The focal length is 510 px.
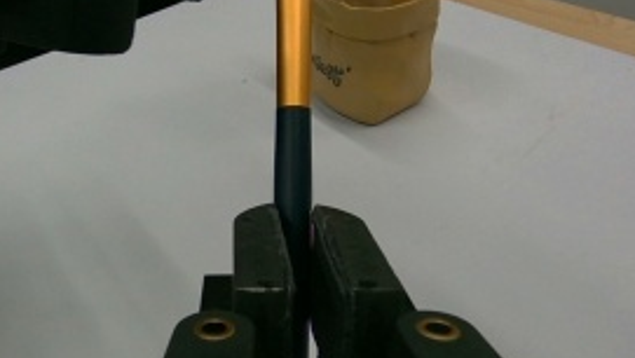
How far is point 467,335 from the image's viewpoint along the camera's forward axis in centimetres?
6.6

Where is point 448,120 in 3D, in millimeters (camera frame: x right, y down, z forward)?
(81, -36, 339)

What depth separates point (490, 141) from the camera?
32.0 cm

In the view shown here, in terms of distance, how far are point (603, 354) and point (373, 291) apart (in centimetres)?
18.4

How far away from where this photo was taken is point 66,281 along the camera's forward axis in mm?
244

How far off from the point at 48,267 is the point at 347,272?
234mm

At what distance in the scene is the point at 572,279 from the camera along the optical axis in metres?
0.24

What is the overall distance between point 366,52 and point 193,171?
0.12 m

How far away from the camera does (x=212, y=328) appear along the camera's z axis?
6.4cm

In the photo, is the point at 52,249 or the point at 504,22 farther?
the point at 504,22

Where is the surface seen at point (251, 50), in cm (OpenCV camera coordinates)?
(-5.6, -10.6, 42.7)

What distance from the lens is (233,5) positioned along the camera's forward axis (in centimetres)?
50.1

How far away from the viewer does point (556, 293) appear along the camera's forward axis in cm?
23.5

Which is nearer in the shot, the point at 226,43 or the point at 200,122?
the point at 200,122

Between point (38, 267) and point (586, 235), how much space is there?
277mm

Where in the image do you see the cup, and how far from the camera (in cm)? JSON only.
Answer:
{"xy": [376, 43], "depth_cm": 30.0}

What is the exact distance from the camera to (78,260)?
0.26 metres

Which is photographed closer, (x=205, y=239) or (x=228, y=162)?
(x=205, y=239)
